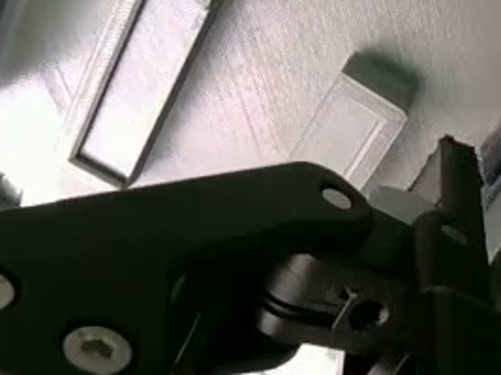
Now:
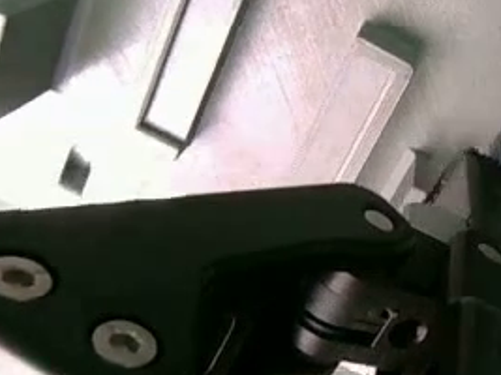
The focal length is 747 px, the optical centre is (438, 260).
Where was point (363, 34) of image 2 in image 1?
[349, 69]
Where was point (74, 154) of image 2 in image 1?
[1, 184]
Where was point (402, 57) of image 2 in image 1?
[395, 100]
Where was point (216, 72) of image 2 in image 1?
[171, 100]
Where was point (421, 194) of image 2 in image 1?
hidden
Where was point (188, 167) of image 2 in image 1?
hidden
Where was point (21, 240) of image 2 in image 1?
on the gripper
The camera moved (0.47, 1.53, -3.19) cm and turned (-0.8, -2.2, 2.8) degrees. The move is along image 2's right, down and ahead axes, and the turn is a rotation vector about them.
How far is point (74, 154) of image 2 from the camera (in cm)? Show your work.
In image 1: (1, 184)
Lens distortion: too large to triangulate
Estimated depth ≈ 23.0 cm
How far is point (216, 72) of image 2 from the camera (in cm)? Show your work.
In image 1: (171, 100)
Lens distortion: small
Without the rotation = (171, 100) rotated by (0.8, 2.2, -2.8) degrees = (195, 104)
Shift in y = 104 - 72 = 32 px
Pixels from centre = 104 - 260 = -156 px
Depth = (focal length × move down - pixels from centre × move ahead) / shift = (747 × 1.53 - (-156) × (-3.19)) / 32 = (1142.91 - 497.64) / 32 = 645.27 / 32 = 20.2 cm
